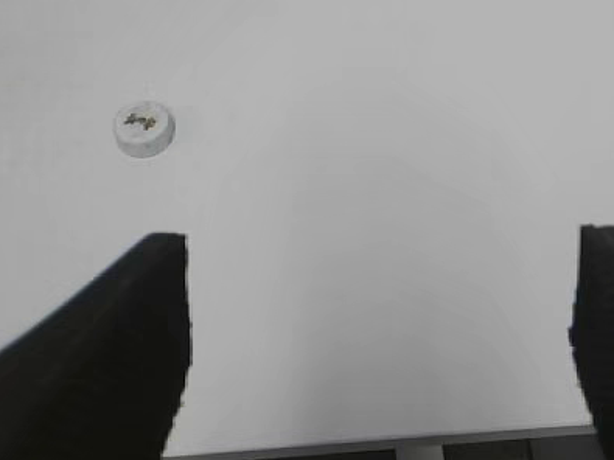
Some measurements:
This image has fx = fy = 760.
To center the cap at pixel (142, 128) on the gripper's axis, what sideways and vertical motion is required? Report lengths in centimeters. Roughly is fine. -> Left 12 centimeters, down 9 centimeters
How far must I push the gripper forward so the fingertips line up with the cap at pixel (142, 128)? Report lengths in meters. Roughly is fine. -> Around 0.26 meters
